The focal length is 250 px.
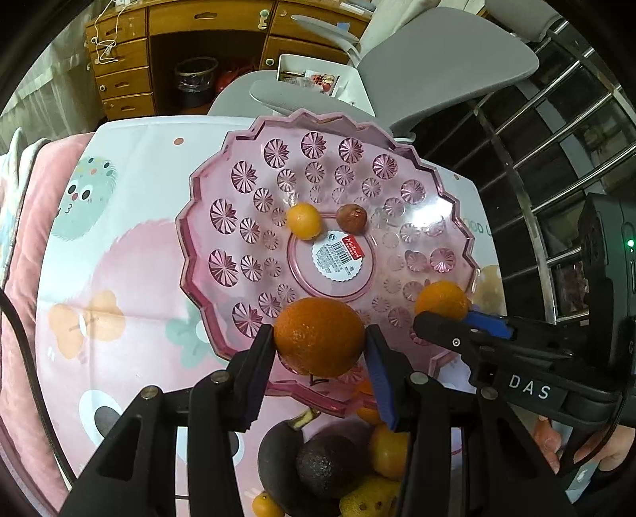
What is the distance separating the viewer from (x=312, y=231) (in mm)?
230

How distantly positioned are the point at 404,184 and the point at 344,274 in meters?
0.13

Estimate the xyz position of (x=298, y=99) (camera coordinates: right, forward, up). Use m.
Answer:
(-0.025, 0.280, 0.237)

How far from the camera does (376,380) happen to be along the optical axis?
0.09 m

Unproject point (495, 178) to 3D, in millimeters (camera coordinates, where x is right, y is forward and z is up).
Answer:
(441, 456, 227)

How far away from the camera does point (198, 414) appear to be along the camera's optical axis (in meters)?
0.05

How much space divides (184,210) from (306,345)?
0.408 feet

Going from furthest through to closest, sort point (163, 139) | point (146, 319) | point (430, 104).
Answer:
1. point (430, 104)
2. point (163, 139)
3. point (146, 319)

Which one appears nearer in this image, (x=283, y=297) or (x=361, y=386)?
(x=361, y=386)

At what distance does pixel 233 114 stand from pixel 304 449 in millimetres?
698

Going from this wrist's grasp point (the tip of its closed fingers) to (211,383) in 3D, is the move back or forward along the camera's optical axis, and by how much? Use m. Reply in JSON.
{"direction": "back", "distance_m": 0.062}

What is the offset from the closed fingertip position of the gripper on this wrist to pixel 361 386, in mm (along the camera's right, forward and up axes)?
(32, 31, -50)

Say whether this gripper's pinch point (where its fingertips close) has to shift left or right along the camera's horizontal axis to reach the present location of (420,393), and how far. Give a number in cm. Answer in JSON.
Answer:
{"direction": "right", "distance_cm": 3.2}

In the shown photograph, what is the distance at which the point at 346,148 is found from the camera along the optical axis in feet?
0.81

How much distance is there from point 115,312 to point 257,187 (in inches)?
7.20

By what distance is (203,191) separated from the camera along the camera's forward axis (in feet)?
0.53

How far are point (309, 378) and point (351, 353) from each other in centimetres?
6.3

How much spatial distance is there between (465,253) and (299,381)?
211mm

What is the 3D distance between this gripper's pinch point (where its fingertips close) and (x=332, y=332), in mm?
33

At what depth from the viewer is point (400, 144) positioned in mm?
240

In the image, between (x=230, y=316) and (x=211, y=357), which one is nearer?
(x=230, y=316)

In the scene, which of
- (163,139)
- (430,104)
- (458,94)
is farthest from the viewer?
(430,104)

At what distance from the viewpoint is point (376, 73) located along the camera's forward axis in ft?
1.63

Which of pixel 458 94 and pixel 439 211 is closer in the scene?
pixel 439 211

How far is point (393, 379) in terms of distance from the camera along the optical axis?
0.242ft

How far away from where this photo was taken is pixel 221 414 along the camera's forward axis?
58mm

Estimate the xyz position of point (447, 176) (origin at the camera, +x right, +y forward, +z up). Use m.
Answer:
(0.233, 0.369, 0.167)
